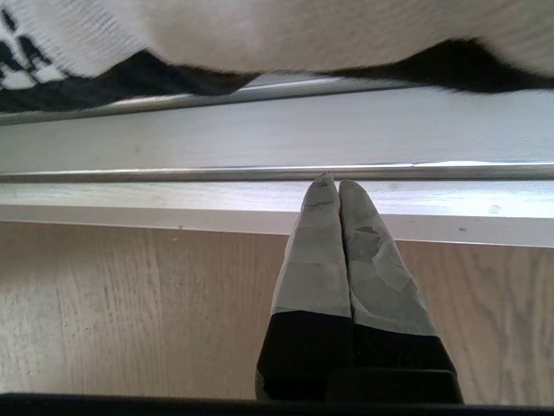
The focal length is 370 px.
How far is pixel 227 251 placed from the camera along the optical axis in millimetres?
278

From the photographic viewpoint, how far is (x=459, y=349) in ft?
0.708

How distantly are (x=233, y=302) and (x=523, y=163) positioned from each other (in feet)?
0.691

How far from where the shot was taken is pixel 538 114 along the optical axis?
0.434 feet

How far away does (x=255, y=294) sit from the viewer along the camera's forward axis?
0.895 feet

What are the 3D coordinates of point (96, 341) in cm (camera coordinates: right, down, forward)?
(-16.5, 12.2, 35.4)

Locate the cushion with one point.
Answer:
[334, 29]

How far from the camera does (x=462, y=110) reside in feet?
0.468

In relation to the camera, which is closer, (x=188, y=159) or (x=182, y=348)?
(x=188, y=159)

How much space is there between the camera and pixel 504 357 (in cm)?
20.6

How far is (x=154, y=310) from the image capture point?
318 millimetres

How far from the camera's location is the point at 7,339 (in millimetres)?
412

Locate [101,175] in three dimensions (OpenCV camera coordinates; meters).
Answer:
(-0.105, -0.020, 0.233)

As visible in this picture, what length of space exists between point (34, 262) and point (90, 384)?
12.9cm

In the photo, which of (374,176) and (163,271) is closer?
(374,176)

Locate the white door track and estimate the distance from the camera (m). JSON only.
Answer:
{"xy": [299, 144], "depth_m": 0.174}

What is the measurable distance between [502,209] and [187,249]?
22.0cm

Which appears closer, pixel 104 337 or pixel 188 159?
pixel 188 159
